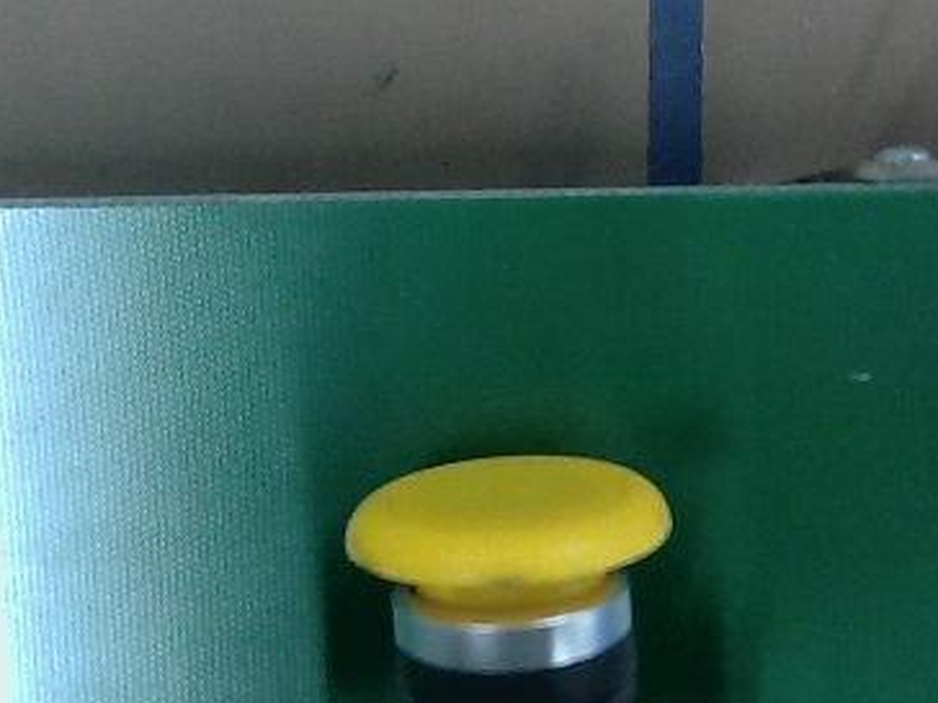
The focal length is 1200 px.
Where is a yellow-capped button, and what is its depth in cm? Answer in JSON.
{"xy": [508, 536], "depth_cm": 14.5}
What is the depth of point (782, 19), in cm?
22.8
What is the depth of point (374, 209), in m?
0.163
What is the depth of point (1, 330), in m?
0.166
